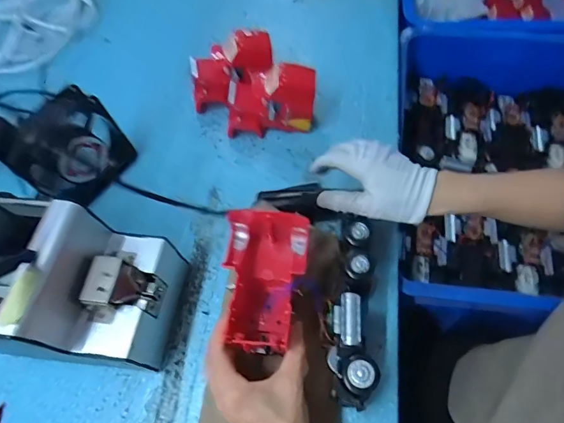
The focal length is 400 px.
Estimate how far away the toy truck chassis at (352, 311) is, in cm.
41.8
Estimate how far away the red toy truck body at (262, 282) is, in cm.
37.3
